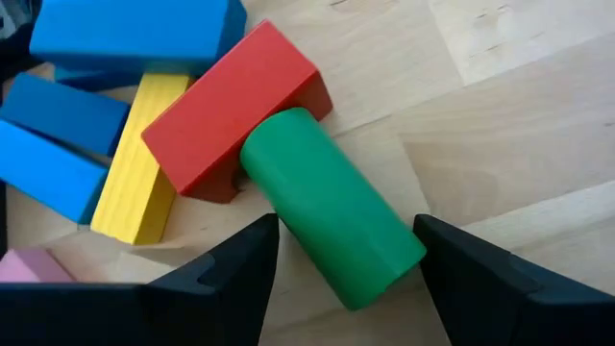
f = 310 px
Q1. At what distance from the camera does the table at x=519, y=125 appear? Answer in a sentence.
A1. I'd estimate 109 millimeters.

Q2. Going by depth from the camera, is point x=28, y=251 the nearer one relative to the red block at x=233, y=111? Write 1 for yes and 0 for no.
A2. 0

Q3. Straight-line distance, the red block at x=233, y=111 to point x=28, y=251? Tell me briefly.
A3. Just about 116 millimeters.

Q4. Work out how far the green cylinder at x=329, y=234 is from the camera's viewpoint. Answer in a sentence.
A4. The camera is 87 millimeters from the green cylinder at x=329, y=234.

